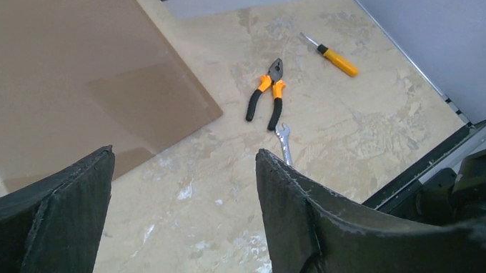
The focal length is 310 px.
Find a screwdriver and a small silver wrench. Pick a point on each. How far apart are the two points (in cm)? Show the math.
Screwdriver: at (339, 61), depth ≈ 58.1 cm
Small silver wrench: at (282, 133), depth ≈ 49.0 cm
Difference in the image plane ≈ 18.3 cm
Depth difference = 58.1 - 49.0 = 9.1 cm
Distance = sqrt(difference in the image plane^2 + depth difference^2) = sqrt(18.3^2 + 9.1^2) = 20.4 cm
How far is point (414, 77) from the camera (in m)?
0.626
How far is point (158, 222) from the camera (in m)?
0.392
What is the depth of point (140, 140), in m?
0.435
